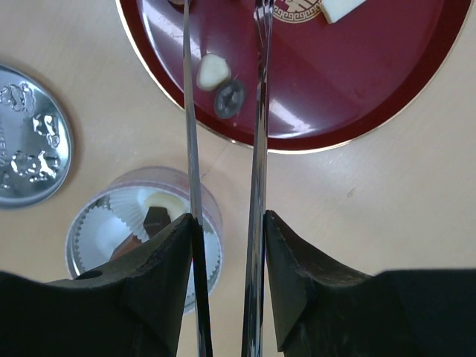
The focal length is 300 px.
<question>You're trying to reach the red plate at (x=343, y=76). Move left or right?</question>
<answer>right</answer>
<question>fingertips—the embossed round silver lid at (x=35, y=135) distance, in millimeters? Number only.</question>
<answer>237</answer>
<question>What's the along-axis gap between the gripper tips and the red plate at (x=343, y=76), in millimeters? Number only.</question>
<answer>176</answer>
